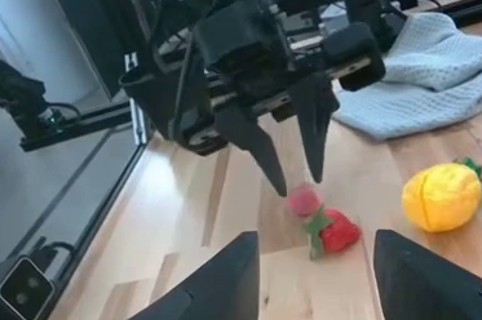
1. Relative to my fingertips, how far to the side is the red strawberry at pixel column 335, row 230 in millimetres? Just the number. Count right as positive.
33
2. Determine if the end effector, advanced 100 mm along its pointing direction, would still be short of the pink berry at pixel column 304, row 201. (yes/no)
Yes.
3. How much more must the gripper move forward for its fingers to be level with the red strawberry at pixel column 335, row 230 in millimetres? Just the number.
190
